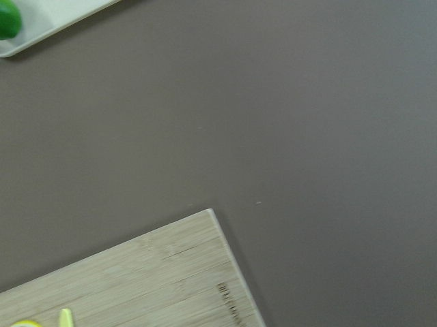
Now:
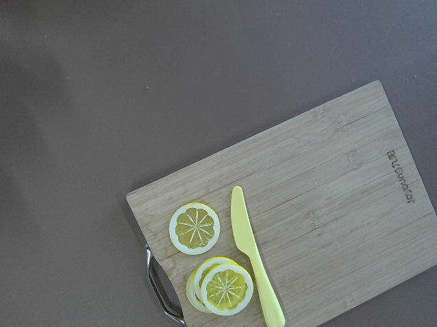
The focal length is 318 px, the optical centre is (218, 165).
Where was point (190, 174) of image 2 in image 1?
[22, 294]
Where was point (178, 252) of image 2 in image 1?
out of view
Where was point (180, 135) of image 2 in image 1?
[21, 252]
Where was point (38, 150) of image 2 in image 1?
out of view
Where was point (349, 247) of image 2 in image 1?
out of view
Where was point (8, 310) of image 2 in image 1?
out of view
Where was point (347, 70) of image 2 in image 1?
[186, 193]
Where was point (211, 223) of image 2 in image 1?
out of view
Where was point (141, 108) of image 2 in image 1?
out of view
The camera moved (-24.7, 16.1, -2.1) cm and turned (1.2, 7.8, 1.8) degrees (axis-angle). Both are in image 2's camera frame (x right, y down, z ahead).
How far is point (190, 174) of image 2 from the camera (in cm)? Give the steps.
Match in image 1: (22, 294)
Lens distortion: small
With the camera's turn undone = (22, 294) rotated by (-1.2, -7.8, -1.8) degrees = (-41, 323)
Shift in x = -41 - 190 = -231 px
Pixels from centre = -41 - 218 = -259 px
Depth = (focal length * move right - pixels from centre * move ahead) / shift = (318 * (-24.7) - (-259) * (-2.1)) / (-231) = (-7854.6 - 543.9) / (-231) = -8398.5 / (-231) = 36.4 cm
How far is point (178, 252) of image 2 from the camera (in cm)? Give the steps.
Match in image 1: out of view, so can't triangulate
Estimated depth ≈ 36.0 cm
